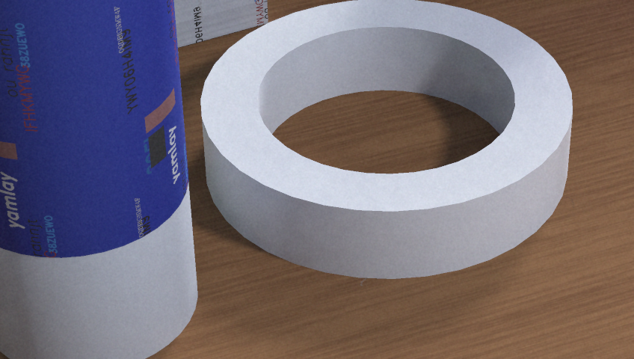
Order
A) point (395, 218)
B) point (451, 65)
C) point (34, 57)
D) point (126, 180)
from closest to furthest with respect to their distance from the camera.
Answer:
point (34, 57), point (126, 180), point (395, 218), point (451, 65)

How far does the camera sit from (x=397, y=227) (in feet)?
1.526

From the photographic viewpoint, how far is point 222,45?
0.573 meters

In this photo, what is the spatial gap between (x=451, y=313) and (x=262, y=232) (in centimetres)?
6.0

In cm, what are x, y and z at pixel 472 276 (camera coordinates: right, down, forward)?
(4.3, 2.7, 47.6)

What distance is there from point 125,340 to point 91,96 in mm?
78

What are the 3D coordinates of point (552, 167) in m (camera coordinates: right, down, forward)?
(0.067, -0.004, 0.485)

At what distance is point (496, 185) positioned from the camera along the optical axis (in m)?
0.470

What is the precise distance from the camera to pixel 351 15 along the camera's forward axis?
541 mm

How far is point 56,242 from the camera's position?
16.57 inches

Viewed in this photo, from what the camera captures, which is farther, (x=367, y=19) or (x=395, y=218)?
(x=367, y=19)

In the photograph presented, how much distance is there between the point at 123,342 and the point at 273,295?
4.8cm

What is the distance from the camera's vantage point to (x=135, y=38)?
0.397 meters

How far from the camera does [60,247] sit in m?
0.422

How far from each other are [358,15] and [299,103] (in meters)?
0.034

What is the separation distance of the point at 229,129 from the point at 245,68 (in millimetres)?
31

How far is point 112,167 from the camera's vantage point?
0.412 metres

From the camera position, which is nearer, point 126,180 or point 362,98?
point 126,180

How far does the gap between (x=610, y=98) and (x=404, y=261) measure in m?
0.110

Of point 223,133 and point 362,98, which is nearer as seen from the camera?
point 223,133

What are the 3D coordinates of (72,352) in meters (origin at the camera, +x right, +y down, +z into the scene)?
(-0.063, 0.045, 0.444)

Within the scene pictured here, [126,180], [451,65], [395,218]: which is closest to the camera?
[126,180]

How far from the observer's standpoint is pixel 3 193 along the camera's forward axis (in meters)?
0.415
